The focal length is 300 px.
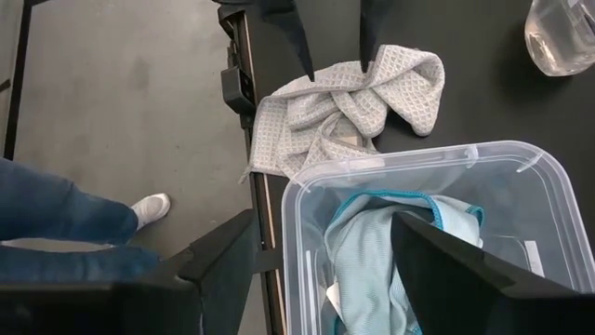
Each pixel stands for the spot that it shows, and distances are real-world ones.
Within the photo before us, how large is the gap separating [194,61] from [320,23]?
1.197m

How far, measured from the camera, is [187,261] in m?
0.066

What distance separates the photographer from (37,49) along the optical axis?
1.700 m

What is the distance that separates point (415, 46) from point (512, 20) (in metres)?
0.117

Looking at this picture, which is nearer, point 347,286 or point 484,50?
point 347,286

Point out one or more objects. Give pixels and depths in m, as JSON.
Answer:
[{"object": "light blue towel", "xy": [372, 251], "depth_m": 0.244}]

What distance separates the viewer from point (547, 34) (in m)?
0.319

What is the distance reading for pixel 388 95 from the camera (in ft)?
1.080

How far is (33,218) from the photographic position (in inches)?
30.57

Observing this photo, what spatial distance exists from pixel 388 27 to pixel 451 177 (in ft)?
0.852

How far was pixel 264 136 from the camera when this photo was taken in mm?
388

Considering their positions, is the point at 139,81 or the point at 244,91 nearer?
the point at 244,91

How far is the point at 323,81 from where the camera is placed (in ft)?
1.087

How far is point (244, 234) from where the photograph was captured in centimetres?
8.4

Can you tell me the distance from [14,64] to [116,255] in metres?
1.456

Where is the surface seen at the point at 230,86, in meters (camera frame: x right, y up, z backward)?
(-0.085, 0.104, -0.372)

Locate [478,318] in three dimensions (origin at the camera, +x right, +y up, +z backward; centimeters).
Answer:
(3.8, -3.1, -6.3)

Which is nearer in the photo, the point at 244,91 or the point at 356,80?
the point at 356,80
